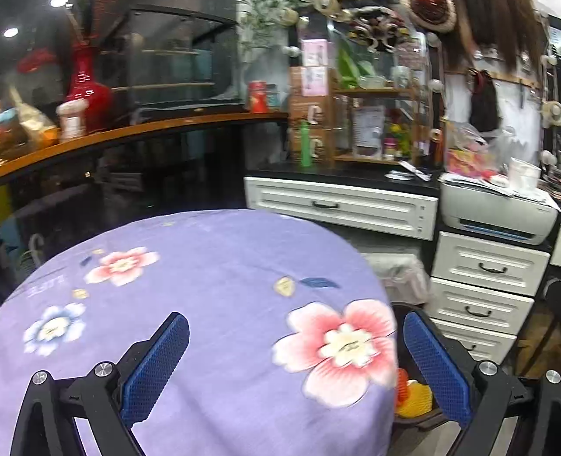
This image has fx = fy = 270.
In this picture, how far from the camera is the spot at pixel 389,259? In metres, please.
about 0.871 metres
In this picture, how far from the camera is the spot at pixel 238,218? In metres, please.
about 0.656 metres
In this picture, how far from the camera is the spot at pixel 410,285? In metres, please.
about 0.834 metres
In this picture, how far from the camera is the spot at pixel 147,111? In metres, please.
about 0.784 metres
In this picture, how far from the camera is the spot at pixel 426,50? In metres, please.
about 0.806 metres
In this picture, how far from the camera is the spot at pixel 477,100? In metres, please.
about 0.782 metres
